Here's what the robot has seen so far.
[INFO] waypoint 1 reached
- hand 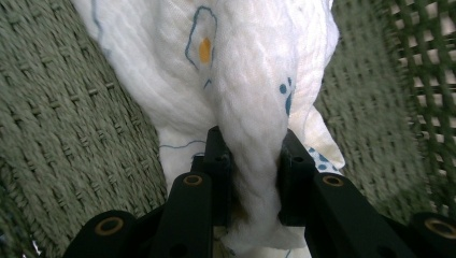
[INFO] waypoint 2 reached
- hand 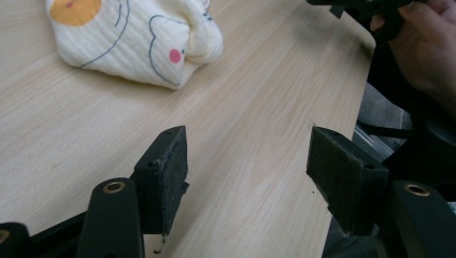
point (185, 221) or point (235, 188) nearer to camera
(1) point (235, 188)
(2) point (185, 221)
(2) point (185, 221)
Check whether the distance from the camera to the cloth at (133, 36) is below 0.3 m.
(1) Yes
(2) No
(1) Yes
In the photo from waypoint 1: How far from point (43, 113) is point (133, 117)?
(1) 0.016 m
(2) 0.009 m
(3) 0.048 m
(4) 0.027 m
(3) 0.048 m
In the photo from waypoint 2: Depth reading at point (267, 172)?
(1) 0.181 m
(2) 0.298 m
(1) 0.181 m
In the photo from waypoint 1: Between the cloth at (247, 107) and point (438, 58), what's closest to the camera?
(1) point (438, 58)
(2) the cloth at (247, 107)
(2) the cloth at (247, 107)
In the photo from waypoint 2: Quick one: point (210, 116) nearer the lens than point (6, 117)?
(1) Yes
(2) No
(2) No
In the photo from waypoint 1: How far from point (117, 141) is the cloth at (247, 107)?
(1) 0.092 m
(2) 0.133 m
(1) 0.092 m
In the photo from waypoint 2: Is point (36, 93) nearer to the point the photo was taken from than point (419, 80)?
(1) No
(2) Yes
(2) Yes
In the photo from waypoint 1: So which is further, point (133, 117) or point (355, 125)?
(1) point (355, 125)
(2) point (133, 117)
(1) point (355, 125)
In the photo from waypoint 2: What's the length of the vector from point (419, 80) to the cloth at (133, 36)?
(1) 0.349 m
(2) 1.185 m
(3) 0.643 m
(1) 0.349 m
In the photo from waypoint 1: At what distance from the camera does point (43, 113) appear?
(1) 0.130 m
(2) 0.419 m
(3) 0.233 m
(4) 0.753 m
(1) 0.130 m
